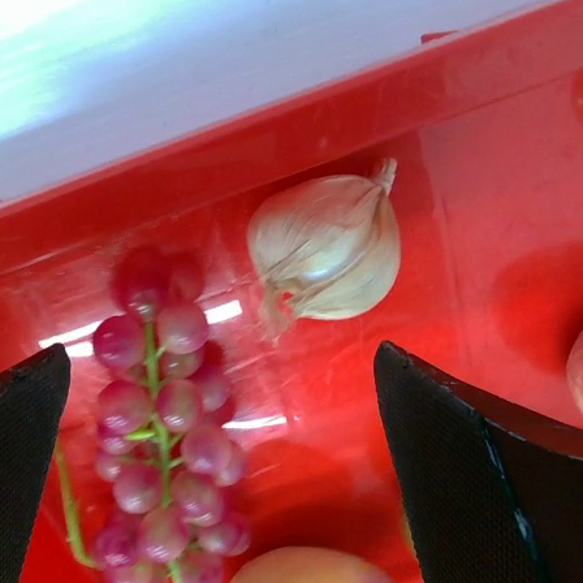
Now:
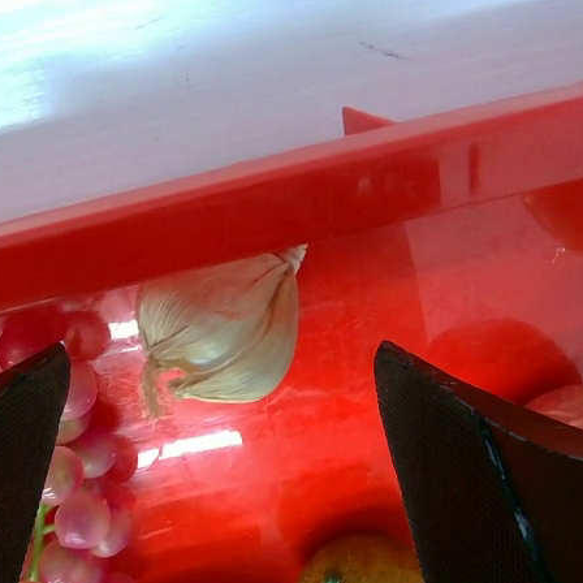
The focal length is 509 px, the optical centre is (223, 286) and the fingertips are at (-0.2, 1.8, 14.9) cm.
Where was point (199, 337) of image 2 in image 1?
[320, 248]
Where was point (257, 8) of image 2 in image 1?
out of view
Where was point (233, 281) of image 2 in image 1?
[341, 199]
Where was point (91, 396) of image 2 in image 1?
[204, 330]
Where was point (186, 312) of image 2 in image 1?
[306, 227]
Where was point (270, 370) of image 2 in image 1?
[384, 273]
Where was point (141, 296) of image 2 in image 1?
[254, 223]
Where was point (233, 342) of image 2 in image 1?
[351, 249]
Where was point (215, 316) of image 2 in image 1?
[333, 228]
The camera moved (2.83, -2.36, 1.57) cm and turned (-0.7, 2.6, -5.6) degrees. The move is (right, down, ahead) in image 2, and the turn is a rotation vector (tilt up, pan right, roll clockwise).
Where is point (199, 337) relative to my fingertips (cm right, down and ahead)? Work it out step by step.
In image 1: (320, 248)
Lens distortion: small
With the camera's turn undone = (320, 248) rotated by (0.7, -2.6, 5.6) degrees = (300, 251)
Disparity in x = 300 - 199 = 101 px
Pixels from centre = 300 - 223 = 77 px
Depth = (focal length × move right - pixels from centre × move ahead) / disparity = (509 × 2.83 - 77 × 1.57) / 101 = (1440.47 - 120.89) / 101 = 1319.58 / 101 = 13.1 cm
Right of the camera = (x - centre x) × depth / focal length = (199 - 223) × 13.1 / 509 = -0.6 cm
Down from the camera = (y - centre y) × depth / focal length = (337 - 286) × 13.1 / 509 = 1.3 cm
From the fingertips = (right, down, depth) - fingertips = (-0.6, 1.3, 13.1) - (-0.2, 1.8, 14.9) = (-0.4, -0.5, -1.8) cm
If I closed now, would that point be between the fingertips? maybe
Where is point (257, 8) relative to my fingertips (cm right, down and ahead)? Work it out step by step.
In image 1: out of view, so can't triangulate
Estimated depth ≈ 14.0 cm
Right of the camera = (x - centre x) × depth / focal length = (257 - 223) × 14.0 / 509 = 0.9 cm
Down from the camera = (y - centre y) × depth / focal length = (8 - 286) × 14.0 / 509 = -7.6 cm
From the fingertips = (right, down, depth) - fingertips = (0.9, -7.6, 14.0) - (-0.2, 1.8, 14.9) = (1.1, -9.4, -0.9) cm
If I closed now, would that point be between the fingertips? no
